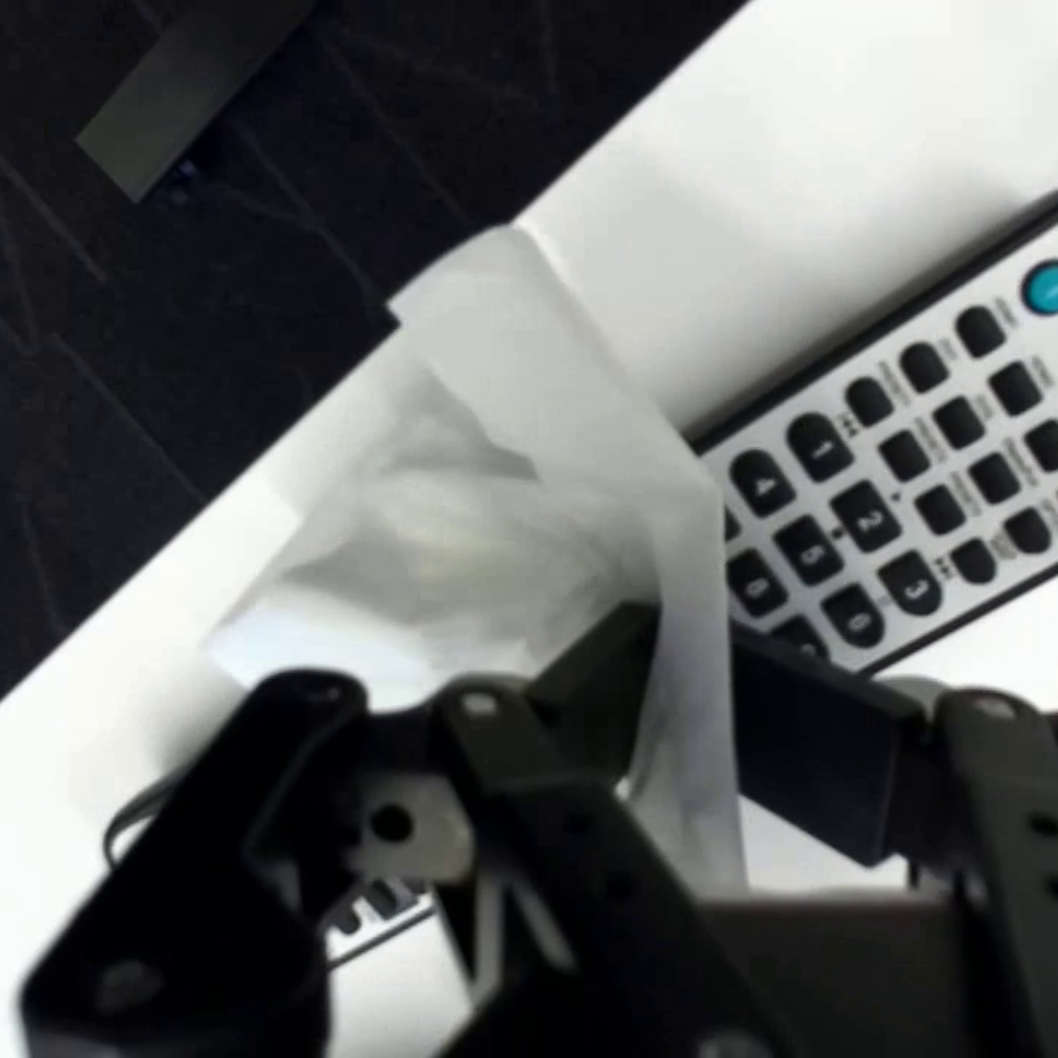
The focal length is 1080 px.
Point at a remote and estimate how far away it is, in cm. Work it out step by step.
Pixel: (995, 431)
Edge pixels: (885, 314), (1036, 585)
Apparent size = √((1036 − 885)² + (585 − 314)²) = 310 px
True size ≈ 5.0 cm
Depth = focal length × true size ÷ apparent size = 1080 × 5.0 ÷ 310 = 17.4 cm
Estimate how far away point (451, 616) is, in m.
0.169
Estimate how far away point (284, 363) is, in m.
0.992
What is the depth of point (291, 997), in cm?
8.2
